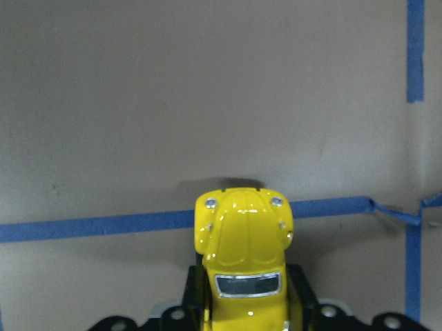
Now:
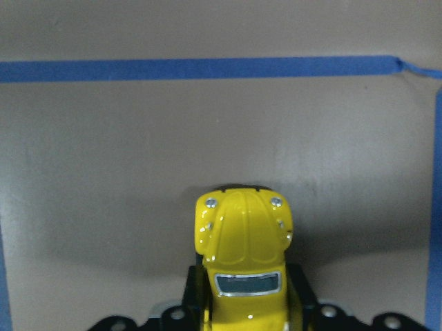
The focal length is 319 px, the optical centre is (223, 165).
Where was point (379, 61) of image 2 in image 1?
[353, 198]
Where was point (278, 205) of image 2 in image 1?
moved
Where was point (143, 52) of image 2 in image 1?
[135, 204]
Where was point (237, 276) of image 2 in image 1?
moved
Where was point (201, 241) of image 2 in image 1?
moved
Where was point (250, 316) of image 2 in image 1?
moved
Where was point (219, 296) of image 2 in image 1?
moved
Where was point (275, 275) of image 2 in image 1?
moved
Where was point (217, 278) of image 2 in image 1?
moved
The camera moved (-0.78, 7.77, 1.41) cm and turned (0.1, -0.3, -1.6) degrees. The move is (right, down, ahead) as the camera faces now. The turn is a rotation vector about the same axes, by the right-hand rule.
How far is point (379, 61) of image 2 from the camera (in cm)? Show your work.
Match in image 1: (353, 198)
Lens distortion: small
Without the rotation = (353, 198) rotated by (-0.1, 0.3, 1.6) degrees = (354, 202)
Disparity in y = 202 - 61 = 141 px
Pixels from centre = 202 - 165 = 37 px
Depth = (focal length * move down - pixels from centre * move ahead) / disparity = (319 * 7.77 - 37 * 1.41) / 141 = (2478.63 - 52.17) / 141 = 2426.46 / 141 = 17.2 cm
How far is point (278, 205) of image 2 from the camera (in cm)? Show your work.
Match in image 1: it moved, so can't triangulate
Depth ~ 15.3 cm
